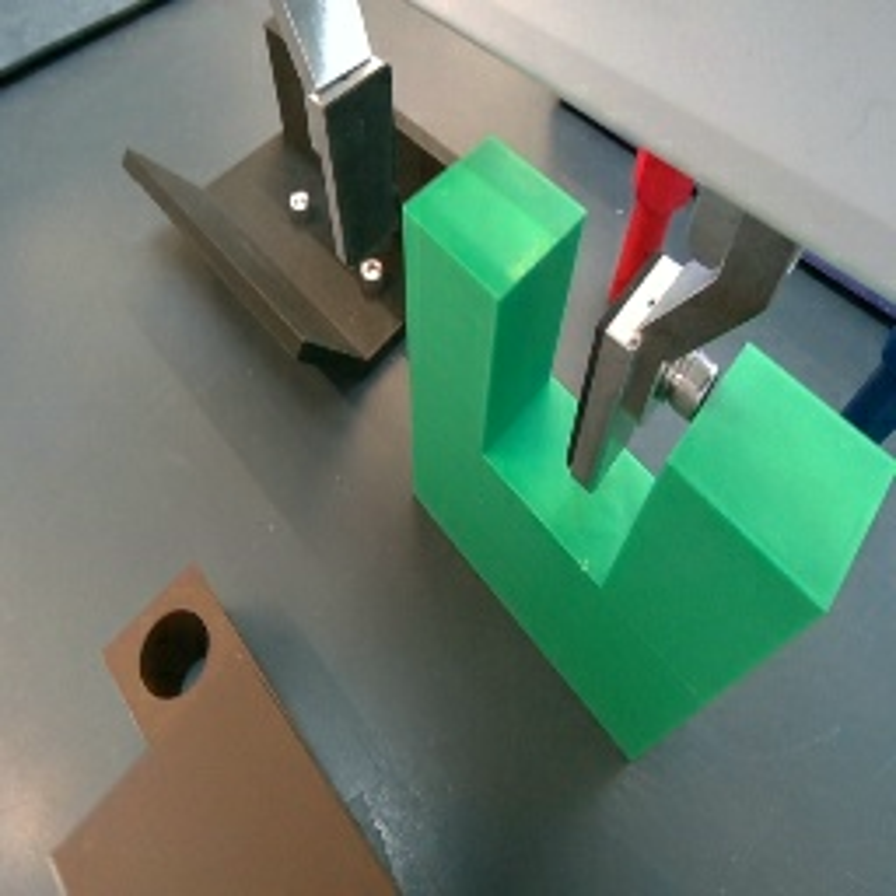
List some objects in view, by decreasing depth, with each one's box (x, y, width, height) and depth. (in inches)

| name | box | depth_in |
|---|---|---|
| black angled bracket | [122, 21, 326, 347] | 10.2 |
| red plastic object | [609, 150, 84, 151] | 8.0 |
| green U-shaped block | [406, 140, 486, 616] | 4.8 |
| brown block with hole | [52, 570, 344, 326] | 2.9 |

